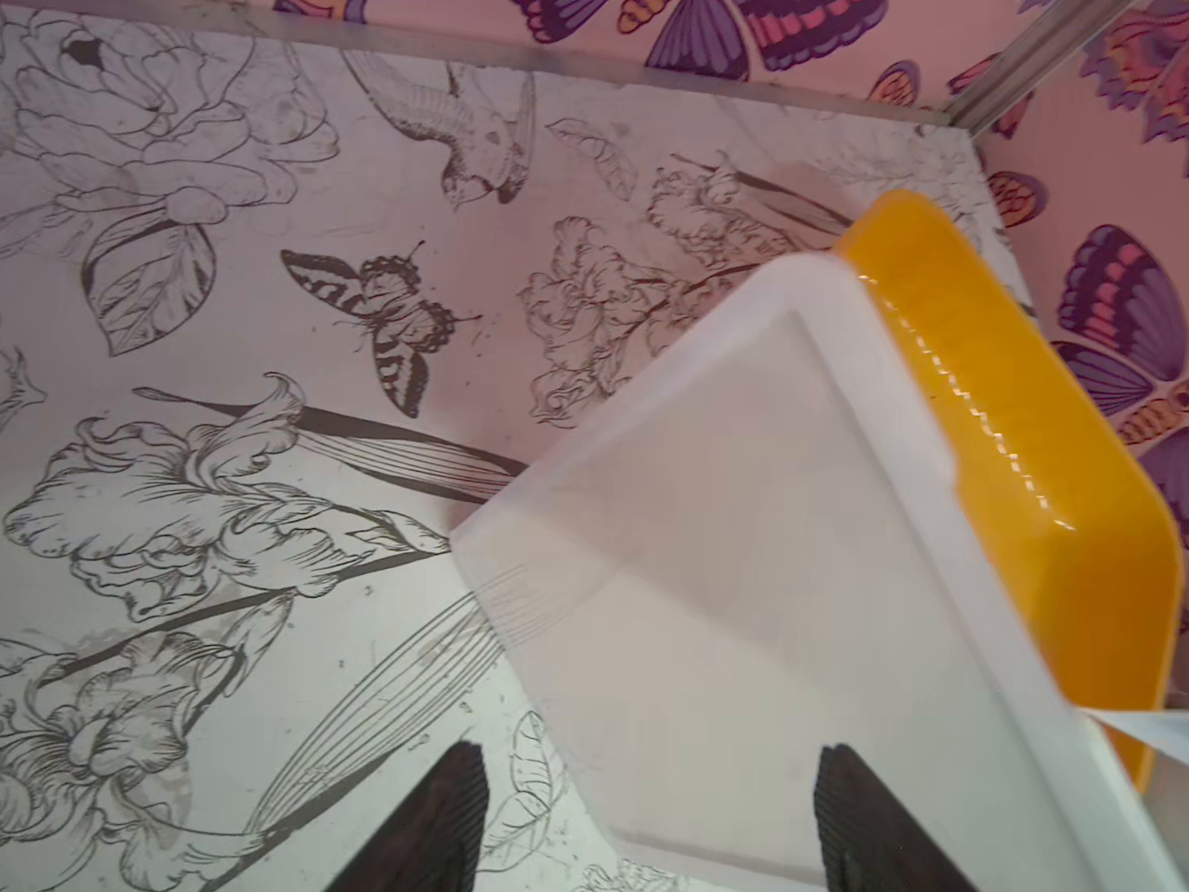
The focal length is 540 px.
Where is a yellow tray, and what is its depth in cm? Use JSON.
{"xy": [1057, 494], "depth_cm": 45.1}
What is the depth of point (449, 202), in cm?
31.0
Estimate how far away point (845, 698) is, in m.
0.142
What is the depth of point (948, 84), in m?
0.548
